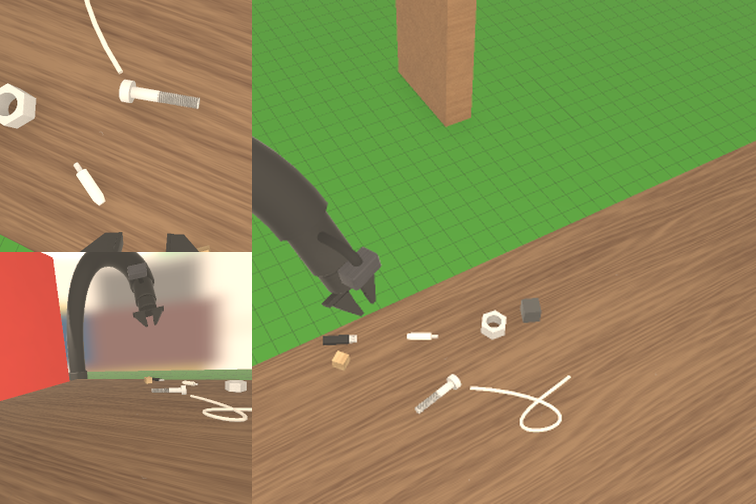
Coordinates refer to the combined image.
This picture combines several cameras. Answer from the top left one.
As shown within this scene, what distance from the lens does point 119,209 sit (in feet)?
0.99

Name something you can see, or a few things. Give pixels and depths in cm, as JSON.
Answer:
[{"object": "nut", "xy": [4, 102], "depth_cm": 34.9}, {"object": "plug", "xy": [89, 184], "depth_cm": 30.4}, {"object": "bolt", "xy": [135, 93], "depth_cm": 29.9}]

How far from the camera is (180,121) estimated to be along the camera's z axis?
298 mm

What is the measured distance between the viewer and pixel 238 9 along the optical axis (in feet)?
0.98

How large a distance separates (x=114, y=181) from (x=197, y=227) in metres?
0.10

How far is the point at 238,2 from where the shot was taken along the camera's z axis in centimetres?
30.0

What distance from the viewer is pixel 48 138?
337mm

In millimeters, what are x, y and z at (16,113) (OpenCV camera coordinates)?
(-109, -12, 329)

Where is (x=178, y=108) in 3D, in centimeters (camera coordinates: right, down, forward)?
(5.3, -1.8, 30.1)

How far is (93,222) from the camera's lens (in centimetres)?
30.8

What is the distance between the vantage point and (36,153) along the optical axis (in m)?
0.34

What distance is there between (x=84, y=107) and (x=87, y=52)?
0.06m

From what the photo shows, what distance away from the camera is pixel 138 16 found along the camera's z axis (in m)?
0.33

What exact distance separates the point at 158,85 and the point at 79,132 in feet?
0.32
